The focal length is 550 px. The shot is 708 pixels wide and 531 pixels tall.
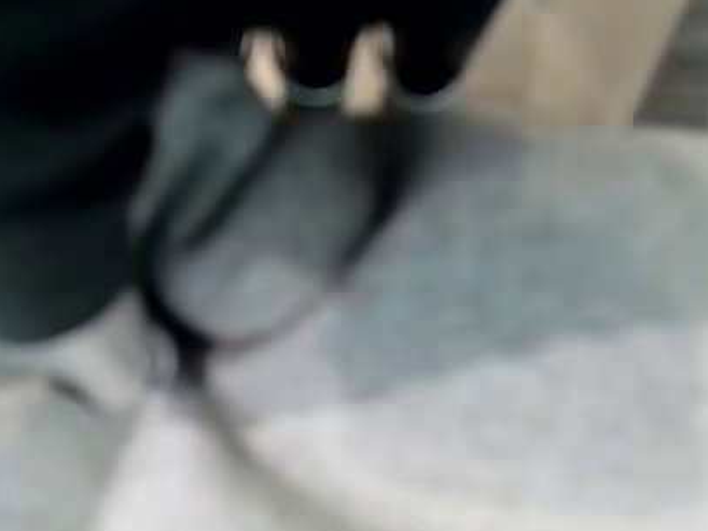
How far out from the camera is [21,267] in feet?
0.226

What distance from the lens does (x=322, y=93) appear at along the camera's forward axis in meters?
0.103

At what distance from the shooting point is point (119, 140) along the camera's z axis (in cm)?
6.7

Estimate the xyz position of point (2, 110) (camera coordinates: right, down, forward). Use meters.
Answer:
(-0.037, -0.016, 0.054)

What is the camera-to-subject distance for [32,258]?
69 millimetres

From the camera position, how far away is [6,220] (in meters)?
0.063

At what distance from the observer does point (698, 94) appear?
424 millimetres

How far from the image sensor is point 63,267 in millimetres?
72

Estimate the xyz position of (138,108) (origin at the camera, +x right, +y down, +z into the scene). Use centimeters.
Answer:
(-2.7, -2.0, 6.7)

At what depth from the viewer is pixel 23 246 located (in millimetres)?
67

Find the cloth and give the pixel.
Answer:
(526, 457)
